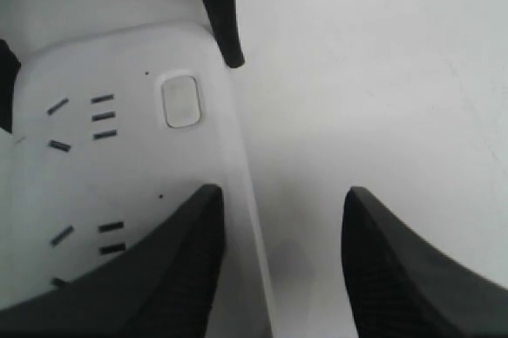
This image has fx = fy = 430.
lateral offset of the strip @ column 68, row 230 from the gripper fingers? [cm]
left by 6.2

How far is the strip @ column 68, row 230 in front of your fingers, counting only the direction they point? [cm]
0.6

